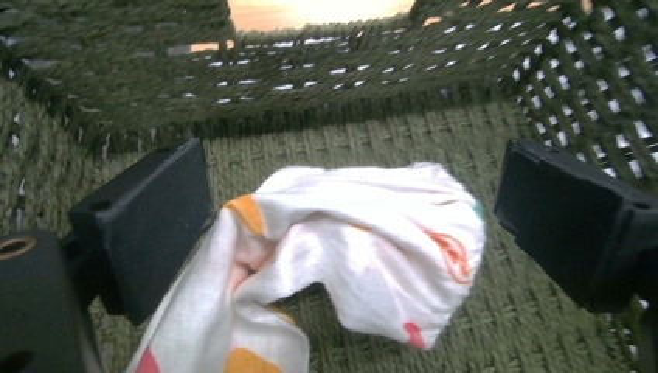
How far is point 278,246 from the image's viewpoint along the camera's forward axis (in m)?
0.13

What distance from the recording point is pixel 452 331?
167 millimetres

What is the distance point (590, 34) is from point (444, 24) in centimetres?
7.0

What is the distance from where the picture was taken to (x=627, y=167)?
0.15 meters

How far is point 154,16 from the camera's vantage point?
0.12 m

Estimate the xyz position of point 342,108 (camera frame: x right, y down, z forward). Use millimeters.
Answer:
(8, -47, 204)

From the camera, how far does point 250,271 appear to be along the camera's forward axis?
136 millimetres

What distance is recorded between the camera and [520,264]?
0.592 ft

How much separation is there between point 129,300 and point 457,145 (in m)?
0.18

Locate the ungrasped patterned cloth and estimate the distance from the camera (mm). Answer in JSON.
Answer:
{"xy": [365, 249], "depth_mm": 130}

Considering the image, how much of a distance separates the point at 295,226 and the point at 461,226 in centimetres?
7.0

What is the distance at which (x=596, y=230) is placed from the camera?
0.216ft

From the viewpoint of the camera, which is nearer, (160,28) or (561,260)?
(561,260)

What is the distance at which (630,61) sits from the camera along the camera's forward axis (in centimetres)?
14.2

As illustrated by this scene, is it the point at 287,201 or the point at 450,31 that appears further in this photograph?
the point at 450,31

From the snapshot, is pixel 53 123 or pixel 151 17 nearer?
pixel 151 17

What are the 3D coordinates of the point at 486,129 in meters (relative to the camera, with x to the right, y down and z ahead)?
(0.097, -0.035, 0.207)

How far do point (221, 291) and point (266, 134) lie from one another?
9.8 cm
